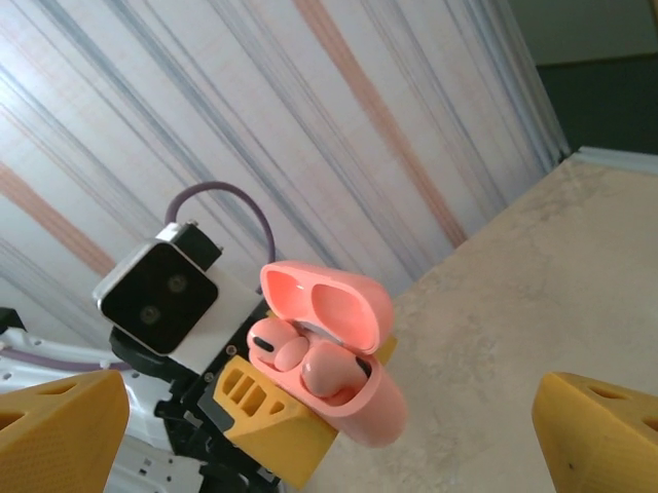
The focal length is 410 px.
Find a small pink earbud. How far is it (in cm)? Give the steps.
Pixel: (275, 341)
Opposite edges: (269, 364), (286, 322)
Apparent size = sqrt((286 - 269)^2 + (364 - 322)^2) = 45 px
True size ≈ 1.5 cm
Depth = focal length * true size / apparent size = 410 * 1.5 / 45 = 13.7 cm
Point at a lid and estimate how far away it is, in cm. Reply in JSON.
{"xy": [341, 302], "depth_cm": 12.0}
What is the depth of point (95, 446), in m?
0.084
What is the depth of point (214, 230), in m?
0.703
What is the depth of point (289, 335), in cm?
13.7
